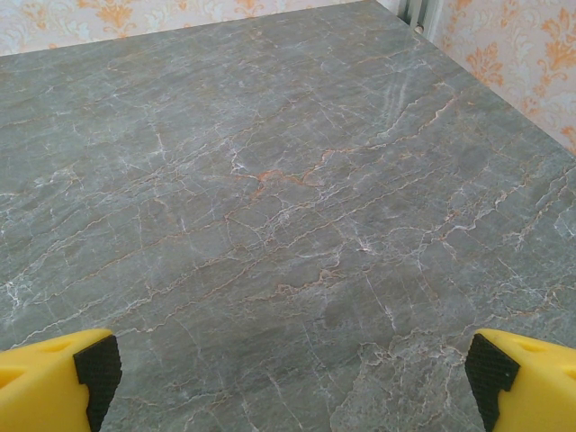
Q1. How far away from the viewer does pixel (351, 359) sit?
(A) 656 mm (B) 321 mm (C) 157 mm
A1. C

Q2. Which is the more distant of pixel (288, 220) and pixel (31, 35)?
(A) pixel (288, 220) (B) pixel (31, 35)
A2. B

Q3. How far does pixel (48, 166) lie from the point of view of this shot?
(A) 246 mm (B) 88 mm (C) 124 mm (D) 175 mm
A3. A

Q4. the depth at pixel (389, 201)?
(A) 474 mm (B) 217 mm
A4. B

Q5. I need the actual distance from pixel (304, 40) to pixel (31, 35), not the on-screen one.
(A) 1371 mm (B) 280 mm (C) 807 mm (D) 475 mm
A5. B

